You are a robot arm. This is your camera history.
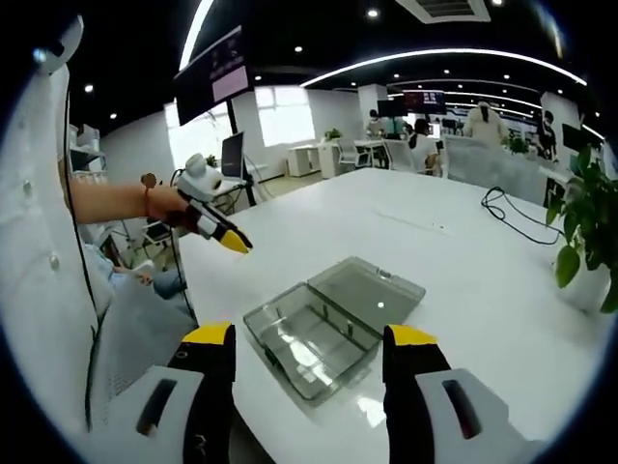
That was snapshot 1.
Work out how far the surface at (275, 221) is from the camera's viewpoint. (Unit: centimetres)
Approx. 68.0 centimeters
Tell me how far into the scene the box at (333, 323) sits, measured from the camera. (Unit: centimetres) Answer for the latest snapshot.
Approx. 28.2 centimeters
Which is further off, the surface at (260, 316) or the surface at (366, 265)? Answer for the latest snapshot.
The surface at (366, 265)
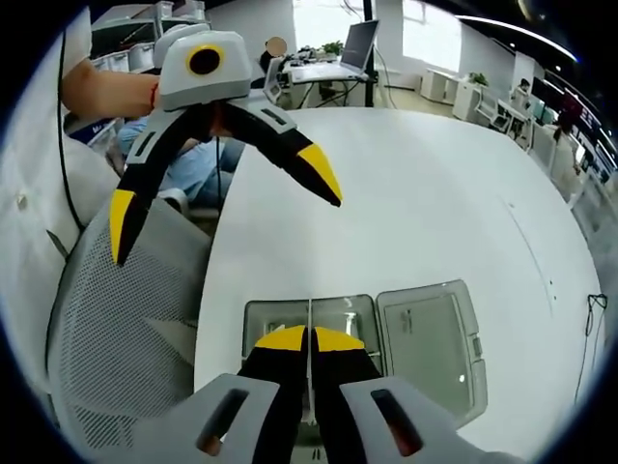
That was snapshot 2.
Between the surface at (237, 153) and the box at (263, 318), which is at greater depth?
The surface at (237, 153)
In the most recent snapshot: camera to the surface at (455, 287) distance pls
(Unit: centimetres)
Approx. 17.6 centimeters
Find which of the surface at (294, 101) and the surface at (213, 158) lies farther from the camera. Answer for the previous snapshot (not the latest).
The surface at (294, 101)
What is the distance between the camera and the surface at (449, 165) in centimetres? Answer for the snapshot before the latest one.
Approx. 139.4 centimeters
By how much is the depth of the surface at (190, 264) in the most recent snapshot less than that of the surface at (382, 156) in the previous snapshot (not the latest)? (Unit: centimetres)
339.3 centimeters
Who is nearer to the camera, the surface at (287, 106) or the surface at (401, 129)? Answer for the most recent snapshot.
The surface at (401, 129)
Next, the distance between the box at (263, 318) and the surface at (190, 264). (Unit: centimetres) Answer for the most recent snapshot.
Approx. 13.6 centimeters
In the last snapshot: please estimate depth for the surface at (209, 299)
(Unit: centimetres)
Approx. 21.9 centimeters
